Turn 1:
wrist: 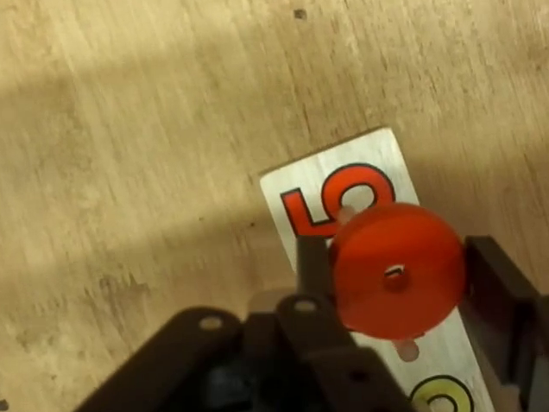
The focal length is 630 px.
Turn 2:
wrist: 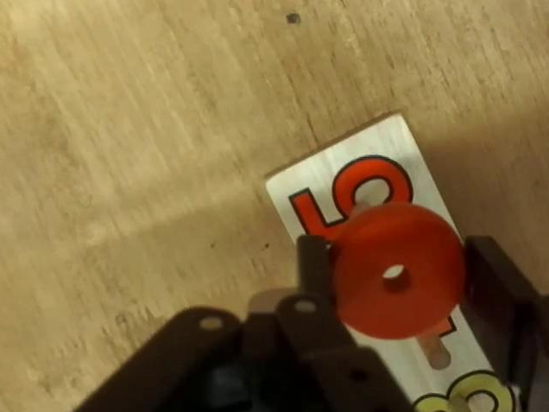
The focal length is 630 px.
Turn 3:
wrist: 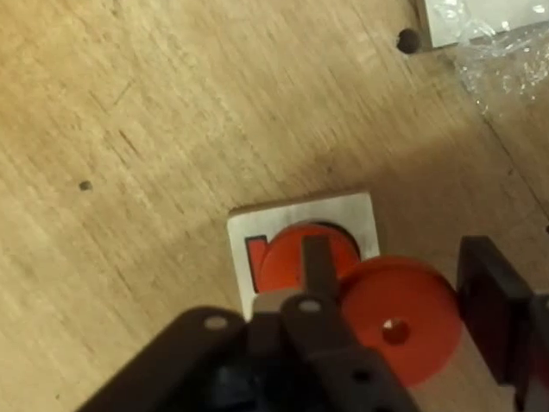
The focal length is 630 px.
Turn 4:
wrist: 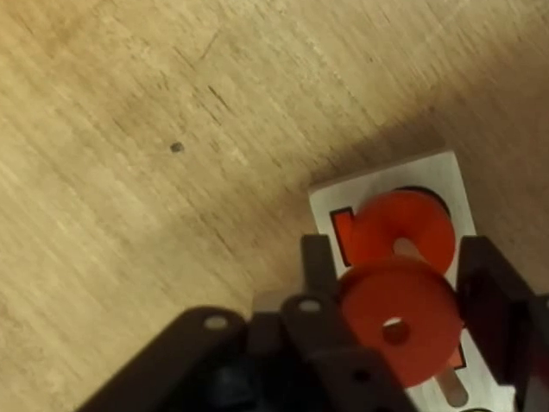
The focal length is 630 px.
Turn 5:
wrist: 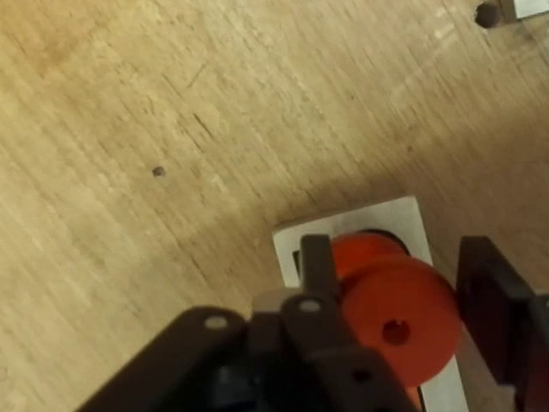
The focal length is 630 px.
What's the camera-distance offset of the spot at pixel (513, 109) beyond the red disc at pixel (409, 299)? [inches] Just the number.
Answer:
2.8
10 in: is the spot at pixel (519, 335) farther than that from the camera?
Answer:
no
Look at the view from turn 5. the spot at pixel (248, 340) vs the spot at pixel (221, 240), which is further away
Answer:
spot at pixel (221, 240)
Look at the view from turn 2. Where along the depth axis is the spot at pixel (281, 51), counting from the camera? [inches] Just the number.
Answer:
8.7
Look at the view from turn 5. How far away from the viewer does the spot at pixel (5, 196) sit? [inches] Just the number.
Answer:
9.4
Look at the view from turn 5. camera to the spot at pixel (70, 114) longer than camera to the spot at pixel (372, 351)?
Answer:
yes
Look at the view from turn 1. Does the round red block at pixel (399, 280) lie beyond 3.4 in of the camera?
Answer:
yes
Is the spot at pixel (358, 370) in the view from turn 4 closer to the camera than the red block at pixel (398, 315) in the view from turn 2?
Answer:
yes
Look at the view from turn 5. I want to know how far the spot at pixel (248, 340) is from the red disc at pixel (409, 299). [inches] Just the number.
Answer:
2.2
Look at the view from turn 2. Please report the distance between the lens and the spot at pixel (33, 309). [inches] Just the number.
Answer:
9.6
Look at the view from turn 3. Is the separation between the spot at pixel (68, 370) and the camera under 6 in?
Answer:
no
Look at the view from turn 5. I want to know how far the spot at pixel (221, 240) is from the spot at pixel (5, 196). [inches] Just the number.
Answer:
3.2
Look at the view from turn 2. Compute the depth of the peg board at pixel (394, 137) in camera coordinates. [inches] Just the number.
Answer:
8.9
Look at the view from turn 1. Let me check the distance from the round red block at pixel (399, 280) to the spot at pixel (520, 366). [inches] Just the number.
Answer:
1.5
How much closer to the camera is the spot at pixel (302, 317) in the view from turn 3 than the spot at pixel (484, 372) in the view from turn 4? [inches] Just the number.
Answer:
4.8
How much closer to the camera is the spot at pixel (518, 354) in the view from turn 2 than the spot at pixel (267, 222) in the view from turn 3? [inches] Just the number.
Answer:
3.9
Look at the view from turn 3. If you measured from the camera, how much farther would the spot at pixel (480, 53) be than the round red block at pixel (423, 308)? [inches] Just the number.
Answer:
1.6
